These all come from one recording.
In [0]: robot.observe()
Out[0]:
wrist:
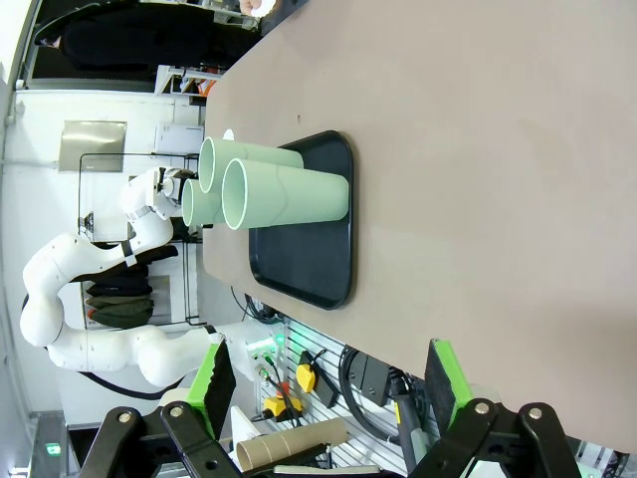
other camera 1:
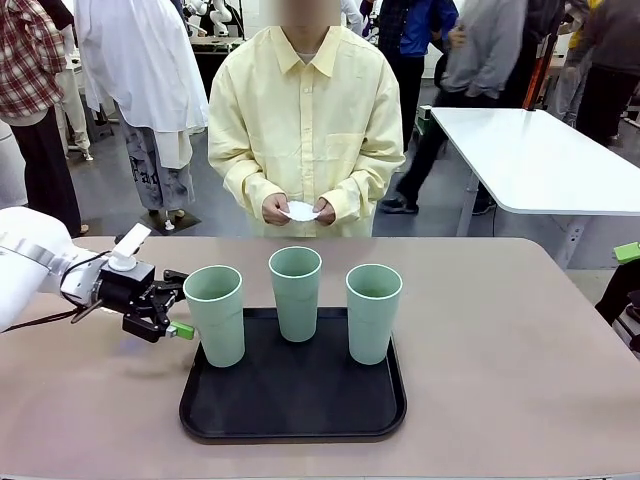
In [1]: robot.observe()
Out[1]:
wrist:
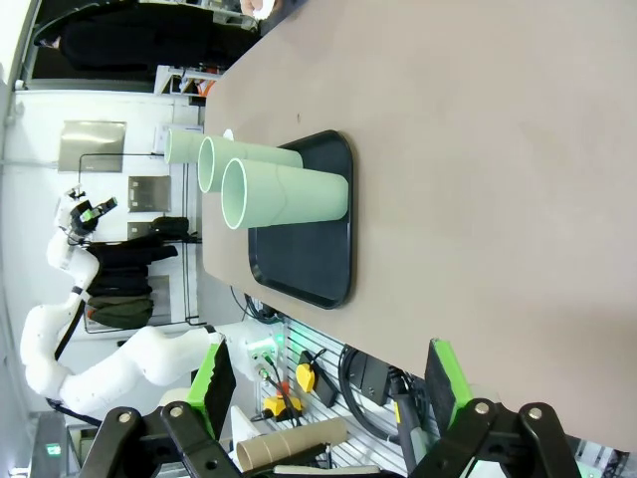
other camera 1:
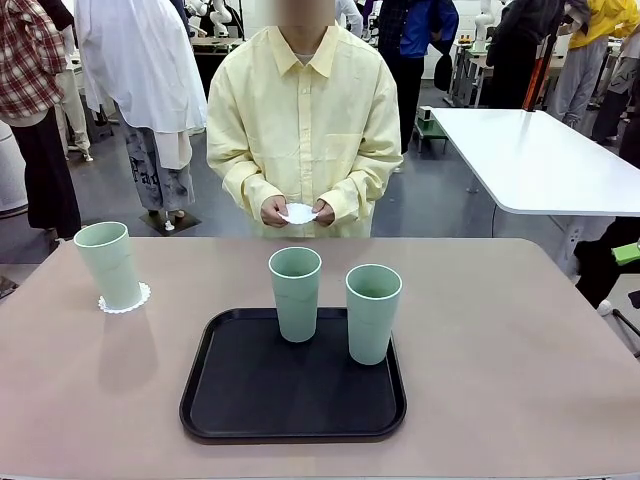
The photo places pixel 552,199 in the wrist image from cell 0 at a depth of twenty-seven centimetres.
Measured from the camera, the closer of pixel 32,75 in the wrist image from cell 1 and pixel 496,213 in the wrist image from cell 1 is pixel 496,213 in the wrist image from cell 1.
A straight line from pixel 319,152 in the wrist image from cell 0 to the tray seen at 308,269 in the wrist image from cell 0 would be nineteen centimetres long.
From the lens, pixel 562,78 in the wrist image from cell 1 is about twenty-four centimetres away.
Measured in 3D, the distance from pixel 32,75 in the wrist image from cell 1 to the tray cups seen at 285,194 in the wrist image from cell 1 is four hundred thirty-six centimetres.
